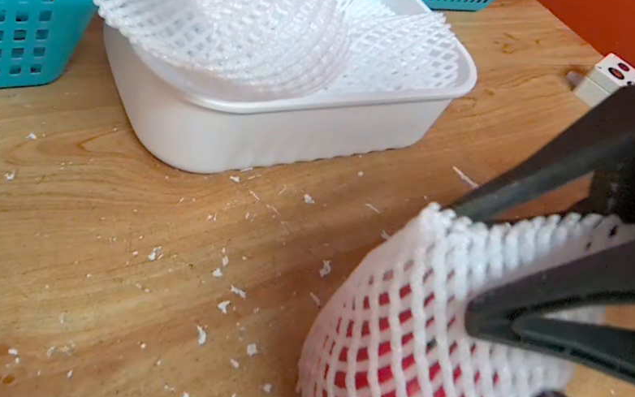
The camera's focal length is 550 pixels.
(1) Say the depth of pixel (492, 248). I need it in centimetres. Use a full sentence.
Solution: The z-distance from the camera to pixel (492, 248) is 18.8 cm.
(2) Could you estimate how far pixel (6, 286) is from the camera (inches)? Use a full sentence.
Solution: Measured from the camera, pixel (6, 286) is 9.0 in away.
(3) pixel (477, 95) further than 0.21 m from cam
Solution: yep
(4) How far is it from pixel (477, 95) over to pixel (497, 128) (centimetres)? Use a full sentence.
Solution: The estimated distance from pixel (497, 128) to pixel (477, 95) is 4.0 cm.
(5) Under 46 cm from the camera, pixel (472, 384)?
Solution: yep
